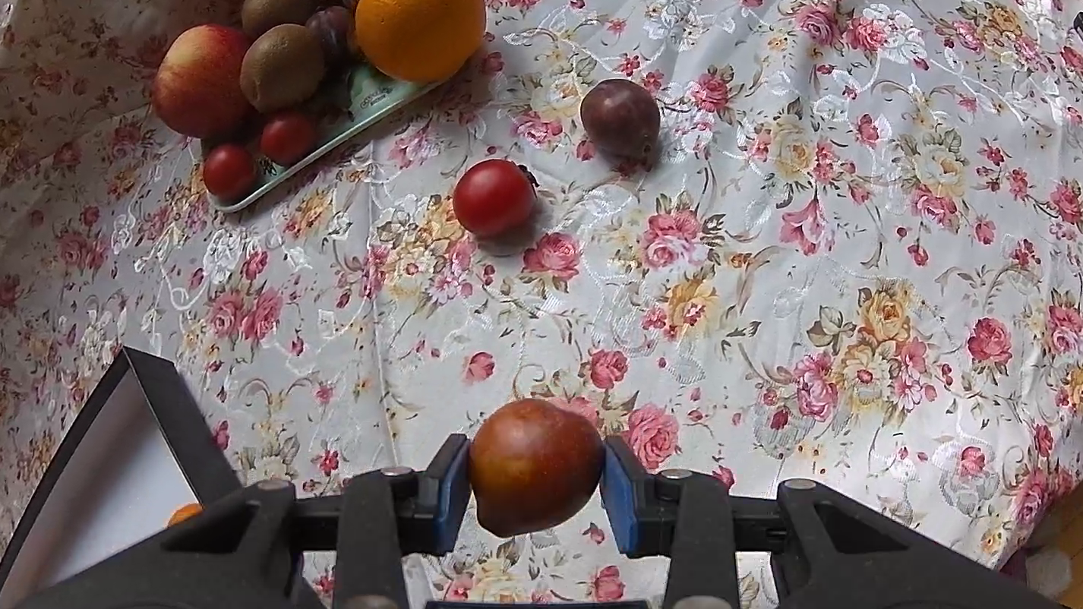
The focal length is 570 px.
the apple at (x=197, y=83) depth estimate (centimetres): 25.9
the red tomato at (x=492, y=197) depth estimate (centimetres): 23.7
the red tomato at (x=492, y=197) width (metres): 0.037
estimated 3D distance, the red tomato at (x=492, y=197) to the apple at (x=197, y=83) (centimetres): 19.3
